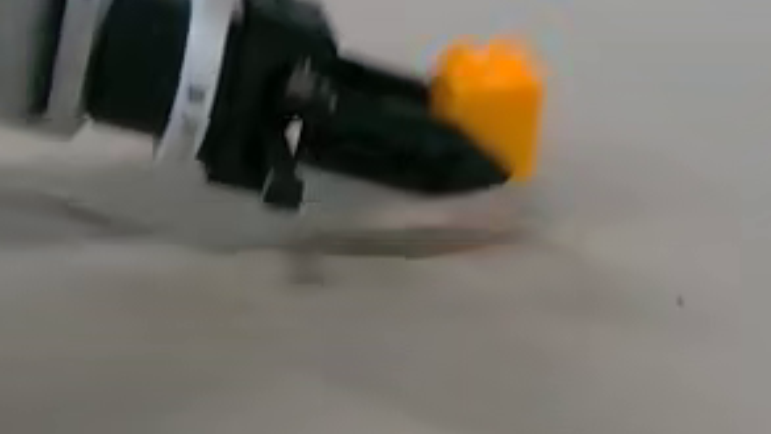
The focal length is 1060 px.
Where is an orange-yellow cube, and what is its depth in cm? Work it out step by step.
Location: (490, 88)
Edge pixels: (434, 100), (541, 113)
Apparent size = sqrt((541 - 434)^2 + (113 - 100)^2) = 108 px
Physical size: about 4.1 cm
Distance from the camera = focal length * physical size / apparent size = 1060 * 4.1 / 108 = 40.2 cm
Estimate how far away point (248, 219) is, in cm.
38.1
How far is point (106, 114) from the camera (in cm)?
33.7
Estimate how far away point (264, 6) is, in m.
0.327
